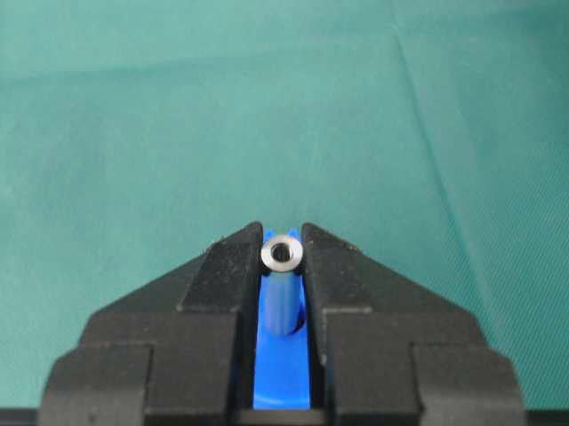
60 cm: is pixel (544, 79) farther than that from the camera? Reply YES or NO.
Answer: NO
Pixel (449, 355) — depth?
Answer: 8.3 cm
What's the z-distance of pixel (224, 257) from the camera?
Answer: 12.2 cm
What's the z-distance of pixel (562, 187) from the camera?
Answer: 27.2 cm
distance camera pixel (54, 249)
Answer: 26.2 cm
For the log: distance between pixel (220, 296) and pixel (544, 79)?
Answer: 26.2 cm
